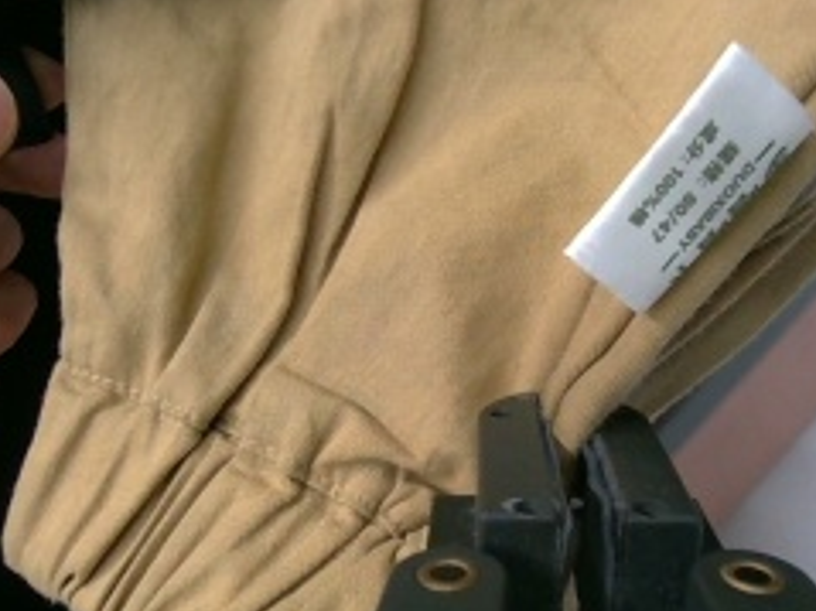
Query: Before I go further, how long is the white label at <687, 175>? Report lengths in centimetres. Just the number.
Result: 2.9
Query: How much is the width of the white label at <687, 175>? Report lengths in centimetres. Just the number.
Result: 1.2
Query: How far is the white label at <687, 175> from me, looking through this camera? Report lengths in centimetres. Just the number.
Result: 8.5
